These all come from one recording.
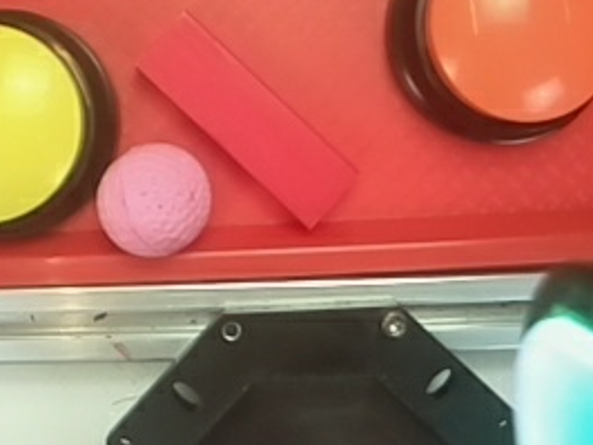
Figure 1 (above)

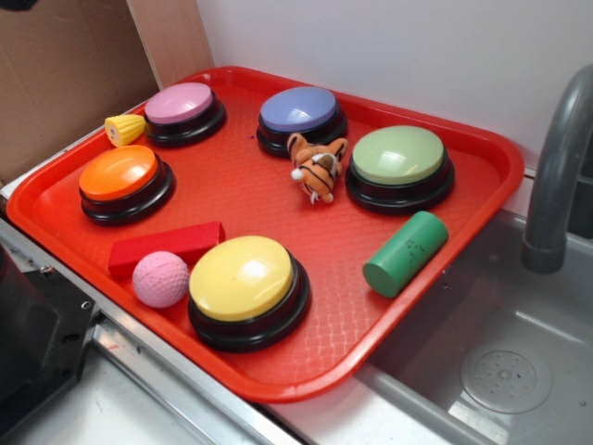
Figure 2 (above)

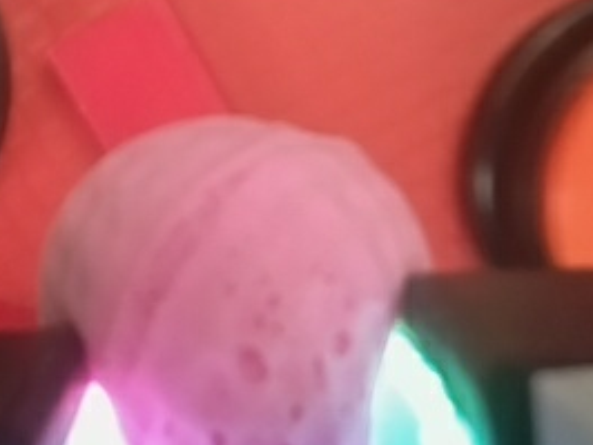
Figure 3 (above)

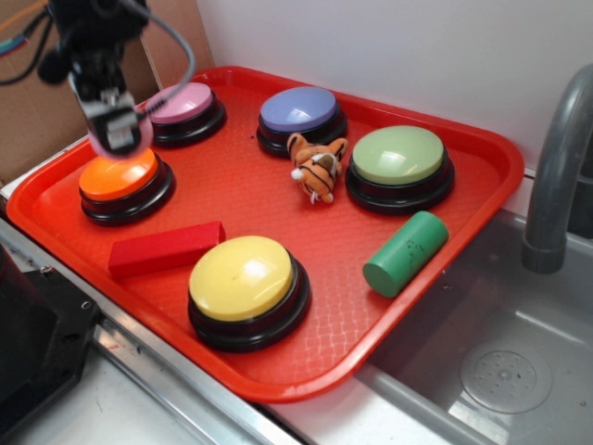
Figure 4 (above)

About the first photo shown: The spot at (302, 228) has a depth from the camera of 28.6 centimeters.
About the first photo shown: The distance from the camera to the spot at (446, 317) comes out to 29.0 centimeters.
